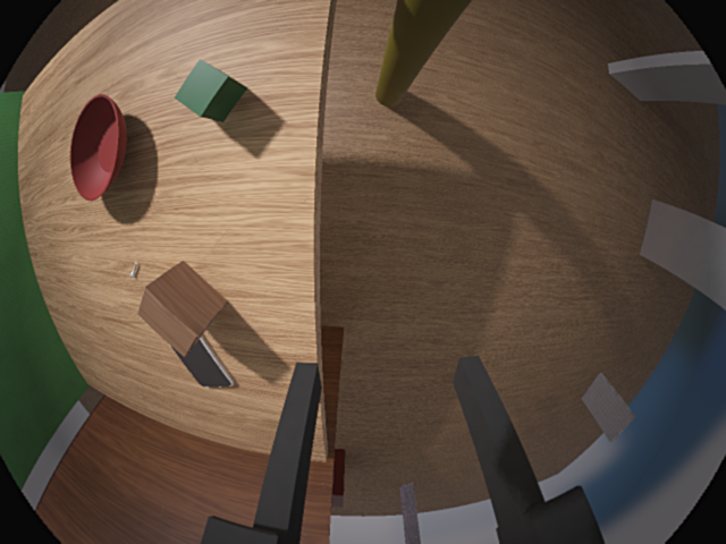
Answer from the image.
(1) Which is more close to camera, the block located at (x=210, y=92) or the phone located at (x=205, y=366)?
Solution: The block.
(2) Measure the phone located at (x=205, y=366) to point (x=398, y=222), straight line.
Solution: About 75.4cm.
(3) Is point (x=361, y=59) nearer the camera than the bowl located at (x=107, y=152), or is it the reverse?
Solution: The bowl located at (x=107, y=152).
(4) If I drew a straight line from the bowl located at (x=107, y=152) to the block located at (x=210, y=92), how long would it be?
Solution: About 20.7cm.
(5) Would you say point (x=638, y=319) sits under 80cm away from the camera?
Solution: No.
